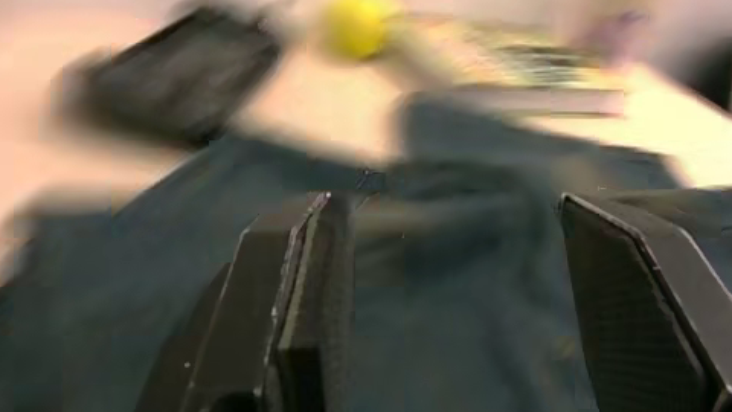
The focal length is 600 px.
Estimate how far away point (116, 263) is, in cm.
26.7
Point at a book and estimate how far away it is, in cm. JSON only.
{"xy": [525, 77], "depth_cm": 58.5}
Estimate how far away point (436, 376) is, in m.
0.27
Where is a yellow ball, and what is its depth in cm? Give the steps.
Location: (360, 20)
Edge pixels: (321, 24), (391, 24)
Span in pixels = 391 - 321 = 70 px
Physical span ≈ 6.8 cm
Depth = focal length * physical span / span in pixels = 600 * 6.8 / 70 = 58.3 cm
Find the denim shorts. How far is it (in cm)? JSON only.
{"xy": [435, 350], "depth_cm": 27.8}
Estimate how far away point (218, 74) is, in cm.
43.2
